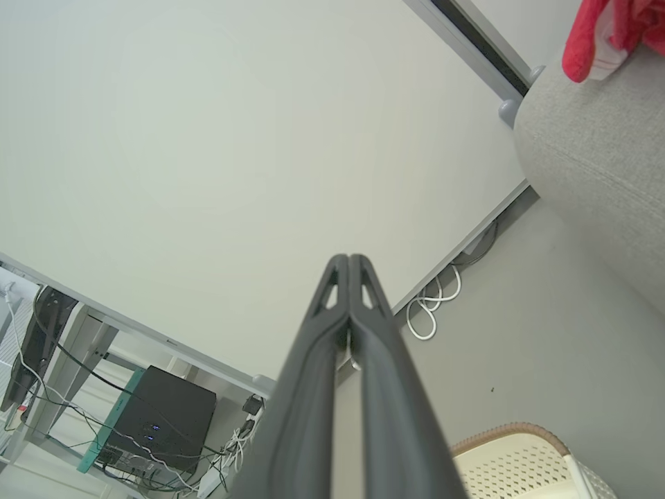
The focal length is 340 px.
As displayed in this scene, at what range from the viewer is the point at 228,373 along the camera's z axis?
1034 mm

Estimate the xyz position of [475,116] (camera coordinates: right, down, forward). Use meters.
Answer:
(0.291, -0.273, 0.674)

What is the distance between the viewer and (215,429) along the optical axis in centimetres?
197.8

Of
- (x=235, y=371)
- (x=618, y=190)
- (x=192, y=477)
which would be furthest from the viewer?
(x=192, y=477)

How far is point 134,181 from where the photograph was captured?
0.741 metres

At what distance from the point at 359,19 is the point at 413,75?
0.455 ft

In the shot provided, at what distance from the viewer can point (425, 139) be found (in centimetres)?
69.7

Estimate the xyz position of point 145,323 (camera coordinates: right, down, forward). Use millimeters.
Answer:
(-502, 198, 933)

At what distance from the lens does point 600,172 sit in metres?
0.262

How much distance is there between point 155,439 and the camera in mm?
1747

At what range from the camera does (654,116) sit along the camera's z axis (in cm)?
22.1

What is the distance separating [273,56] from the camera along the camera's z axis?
0.623 meters

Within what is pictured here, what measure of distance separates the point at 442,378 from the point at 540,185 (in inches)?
19.93

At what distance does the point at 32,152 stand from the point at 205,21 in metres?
0.454

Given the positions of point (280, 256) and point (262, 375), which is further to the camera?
point (262, 375)

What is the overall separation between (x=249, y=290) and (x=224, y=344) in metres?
0.210

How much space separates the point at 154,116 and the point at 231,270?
0.373 m

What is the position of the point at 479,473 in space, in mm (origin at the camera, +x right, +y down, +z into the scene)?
(205, 313, 458)

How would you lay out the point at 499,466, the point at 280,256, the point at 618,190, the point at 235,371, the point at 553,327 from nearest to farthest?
the point at 618,190 → the point at 499,466 → the point at 553,327 → the point at 280,256 → the point at 235,371

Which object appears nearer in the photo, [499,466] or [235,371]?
[499,466]

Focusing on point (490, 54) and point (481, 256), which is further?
point (481, 256)

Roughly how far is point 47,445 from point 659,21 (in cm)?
199.2

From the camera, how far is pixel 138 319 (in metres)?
0.928
